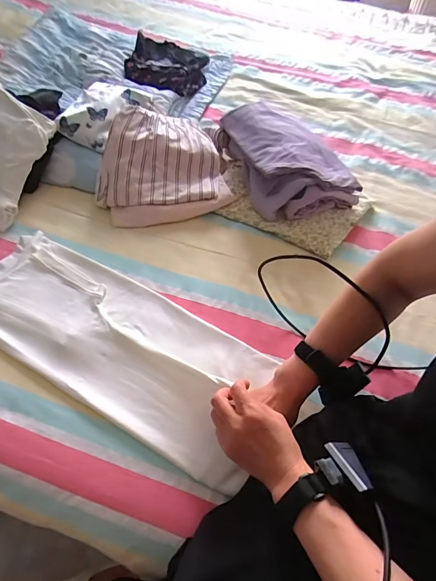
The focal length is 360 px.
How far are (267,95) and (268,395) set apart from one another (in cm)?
85.9

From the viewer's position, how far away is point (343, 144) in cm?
91.1

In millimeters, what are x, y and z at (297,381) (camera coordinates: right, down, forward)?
(104, 123, 465)

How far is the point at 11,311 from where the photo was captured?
0.56m

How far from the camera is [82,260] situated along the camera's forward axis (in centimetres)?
64.1

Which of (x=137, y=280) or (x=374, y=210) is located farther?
(x=374, y=210)

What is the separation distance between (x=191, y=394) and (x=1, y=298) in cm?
35.5

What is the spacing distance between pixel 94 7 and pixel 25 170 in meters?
0.82

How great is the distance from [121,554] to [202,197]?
610 millimetres

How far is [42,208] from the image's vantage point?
0.73m

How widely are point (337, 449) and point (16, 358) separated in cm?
46.8

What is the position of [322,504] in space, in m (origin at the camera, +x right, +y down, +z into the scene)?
(0.100, 0.208, 0.326)

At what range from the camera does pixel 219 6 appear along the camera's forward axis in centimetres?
126.8

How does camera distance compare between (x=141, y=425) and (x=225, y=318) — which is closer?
(x=141, y=425)

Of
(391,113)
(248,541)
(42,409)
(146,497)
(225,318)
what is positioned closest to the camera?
(248,541)

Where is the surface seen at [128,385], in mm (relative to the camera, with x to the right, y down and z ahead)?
(-135, 144, 513)

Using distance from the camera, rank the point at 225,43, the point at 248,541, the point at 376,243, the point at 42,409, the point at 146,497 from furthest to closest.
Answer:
1. the point at 225,43
2. the point at 376,243
3. the point at 42,409
4. the point at 146,497
5. the point at 248,541

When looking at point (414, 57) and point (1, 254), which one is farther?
point (414, 57)

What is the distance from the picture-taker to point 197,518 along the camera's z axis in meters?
0.44

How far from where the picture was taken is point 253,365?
548 millimetres

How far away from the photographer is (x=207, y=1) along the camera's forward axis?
1.26m

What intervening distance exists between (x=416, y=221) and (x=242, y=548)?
69.2 cm

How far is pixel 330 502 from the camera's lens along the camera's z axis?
0.33 metres
